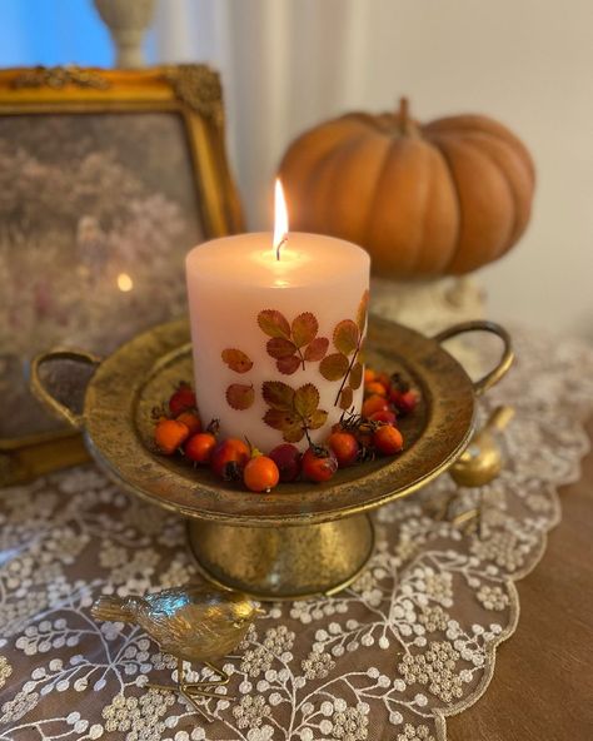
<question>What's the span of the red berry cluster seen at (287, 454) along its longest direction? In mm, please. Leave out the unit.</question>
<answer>132</answer>
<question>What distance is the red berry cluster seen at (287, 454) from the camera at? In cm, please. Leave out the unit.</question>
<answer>46.9</answer>
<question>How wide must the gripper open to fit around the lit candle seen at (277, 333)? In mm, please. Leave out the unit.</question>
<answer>87</answer>
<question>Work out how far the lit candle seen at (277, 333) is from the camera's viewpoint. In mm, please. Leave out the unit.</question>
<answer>460</answer>
